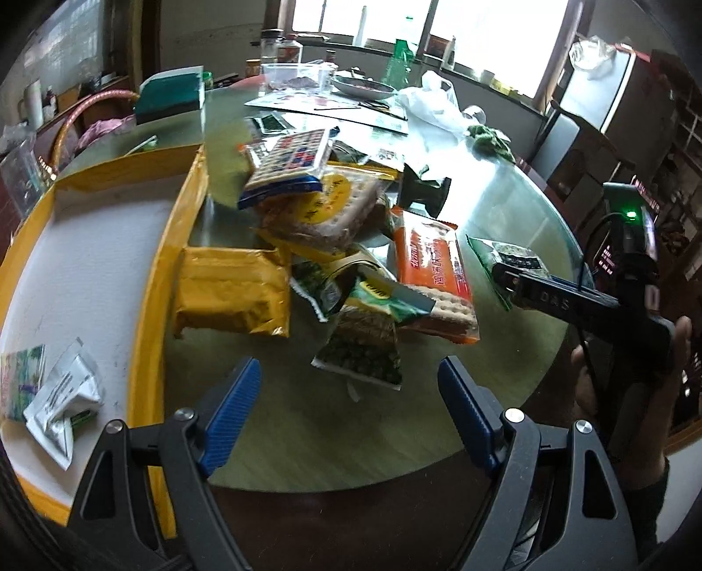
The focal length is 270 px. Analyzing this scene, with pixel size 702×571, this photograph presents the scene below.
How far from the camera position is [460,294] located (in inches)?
7.08

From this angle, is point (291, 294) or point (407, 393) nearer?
point (407, 393)

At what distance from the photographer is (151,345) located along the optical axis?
0.109 meters

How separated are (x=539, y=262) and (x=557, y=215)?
0.292m

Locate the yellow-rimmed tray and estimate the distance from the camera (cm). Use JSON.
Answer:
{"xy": [149, 308], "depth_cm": 11.2}

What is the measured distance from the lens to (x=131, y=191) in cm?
20.3

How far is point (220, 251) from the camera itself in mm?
151

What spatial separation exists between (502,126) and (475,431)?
177.7cm

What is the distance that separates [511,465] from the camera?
51mm

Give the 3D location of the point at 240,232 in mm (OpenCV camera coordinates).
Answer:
(-103, -55, 239)

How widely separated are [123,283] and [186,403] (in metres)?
0.101

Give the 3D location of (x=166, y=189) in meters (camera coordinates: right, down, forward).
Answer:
(-0.183, -0.101, 0.212)

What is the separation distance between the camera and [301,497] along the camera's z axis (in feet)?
0.421

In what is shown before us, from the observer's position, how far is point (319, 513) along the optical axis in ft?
0.406

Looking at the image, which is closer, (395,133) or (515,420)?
(515,420)

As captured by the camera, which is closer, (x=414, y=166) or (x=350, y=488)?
(x=350, y=488)

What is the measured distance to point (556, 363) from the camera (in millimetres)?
215

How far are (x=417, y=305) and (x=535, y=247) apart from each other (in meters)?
0.292
